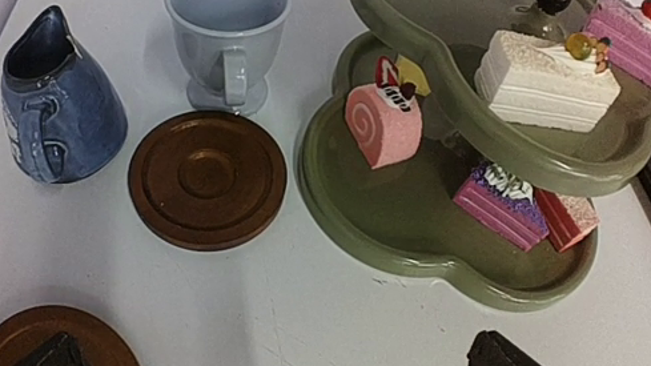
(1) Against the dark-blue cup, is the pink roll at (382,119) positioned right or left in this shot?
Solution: right
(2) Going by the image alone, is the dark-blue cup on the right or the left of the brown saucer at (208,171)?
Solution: left
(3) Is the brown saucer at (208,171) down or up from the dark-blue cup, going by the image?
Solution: down
